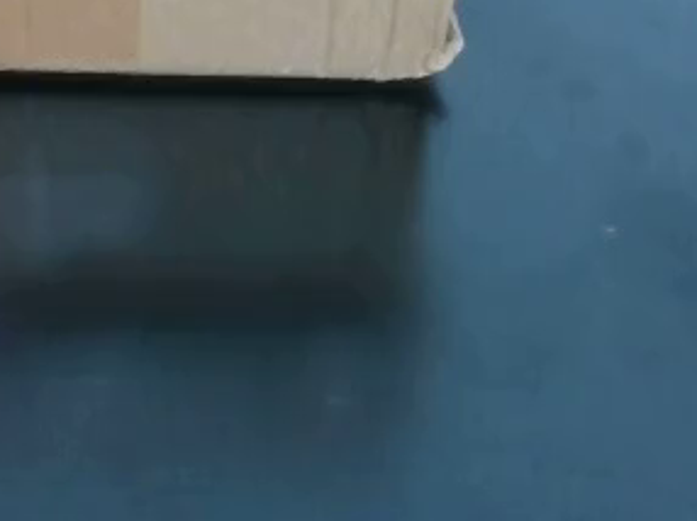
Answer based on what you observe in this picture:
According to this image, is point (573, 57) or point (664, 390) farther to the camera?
point (573, 57)

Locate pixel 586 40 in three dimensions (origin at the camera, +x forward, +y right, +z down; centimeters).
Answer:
(54.1, 8.5, -7.9)

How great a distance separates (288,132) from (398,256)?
0.066 metres

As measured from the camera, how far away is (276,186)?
0.456 m

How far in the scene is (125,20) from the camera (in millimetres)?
470

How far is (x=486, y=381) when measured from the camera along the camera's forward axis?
40.3 cm

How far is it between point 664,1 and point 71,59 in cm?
22.9

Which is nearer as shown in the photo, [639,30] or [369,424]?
[369,424]

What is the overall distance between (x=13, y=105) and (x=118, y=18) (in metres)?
0.044

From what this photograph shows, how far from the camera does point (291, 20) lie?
1.546ft

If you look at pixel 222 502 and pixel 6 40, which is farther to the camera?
pixel 6 40

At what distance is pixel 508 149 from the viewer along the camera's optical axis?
1.590 feet

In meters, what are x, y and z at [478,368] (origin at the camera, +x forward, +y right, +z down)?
(0.407, 0.036, 0.030)

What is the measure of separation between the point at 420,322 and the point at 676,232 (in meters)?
0.096

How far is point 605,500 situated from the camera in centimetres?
37.6

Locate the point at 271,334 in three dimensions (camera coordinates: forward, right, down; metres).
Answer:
(0.406, -0.021, 0.021)

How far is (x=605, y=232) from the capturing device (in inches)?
18.05

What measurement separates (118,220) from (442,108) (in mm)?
124

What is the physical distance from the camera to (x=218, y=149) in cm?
46.6

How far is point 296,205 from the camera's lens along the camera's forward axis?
17.72 inches

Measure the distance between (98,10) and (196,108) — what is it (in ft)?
0.144
